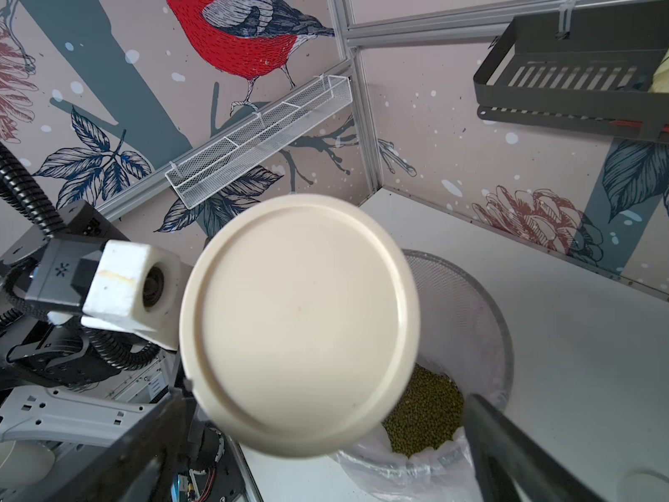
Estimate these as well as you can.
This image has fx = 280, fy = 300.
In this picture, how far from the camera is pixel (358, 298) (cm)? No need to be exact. Somewhere near 10cm.
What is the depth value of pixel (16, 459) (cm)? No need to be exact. Close to 53cm.
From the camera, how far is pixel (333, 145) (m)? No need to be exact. Maybe 0.84m.
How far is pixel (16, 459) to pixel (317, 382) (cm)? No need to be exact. Estimated: 84cm.
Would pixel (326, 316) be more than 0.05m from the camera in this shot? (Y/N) Y
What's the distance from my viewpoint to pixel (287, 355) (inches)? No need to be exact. Close to 4in.
